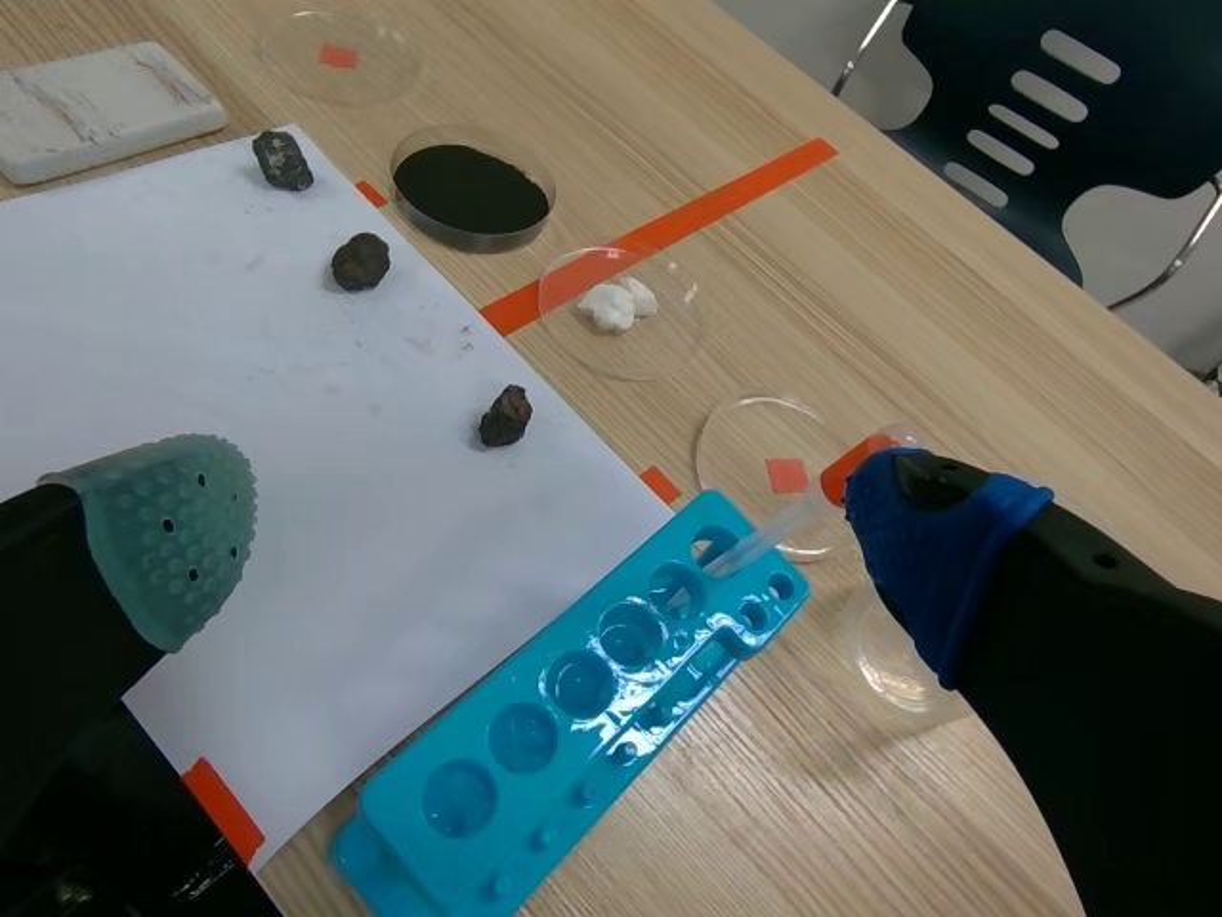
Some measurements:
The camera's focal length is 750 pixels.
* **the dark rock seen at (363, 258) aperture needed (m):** 0.025
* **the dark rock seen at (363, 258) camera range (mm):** 349
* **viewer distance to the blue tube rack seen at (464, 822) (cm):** 19.9
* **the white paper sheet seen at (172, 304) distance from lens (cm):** 32.6
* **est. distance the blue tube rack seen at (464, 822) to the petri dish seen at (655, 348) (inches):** 10.1
